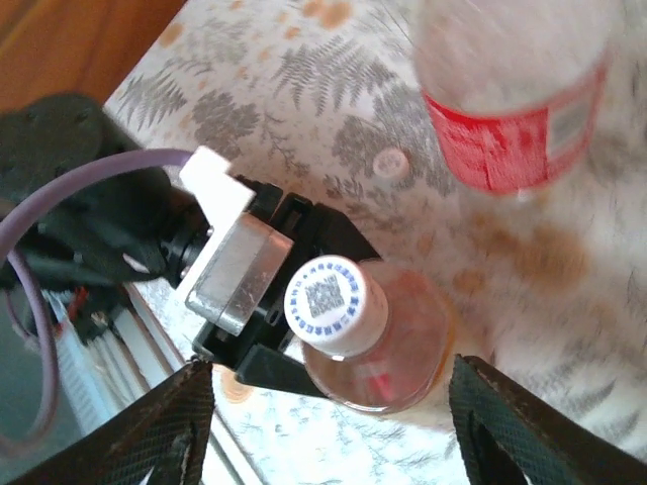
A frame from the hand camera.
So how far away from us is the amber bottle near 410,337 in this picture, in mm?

Somewhere near 147 millimeters.

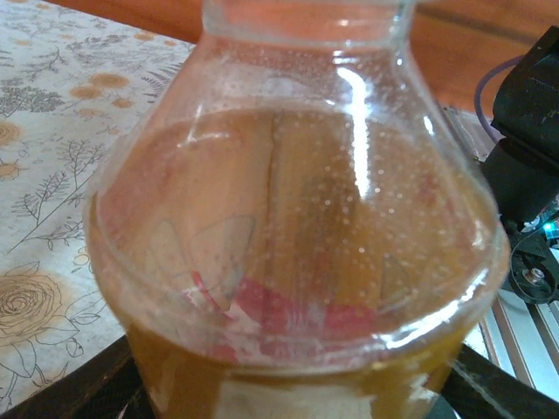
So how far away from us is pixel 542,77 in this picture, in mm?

Somewhere near 238 millimeters.

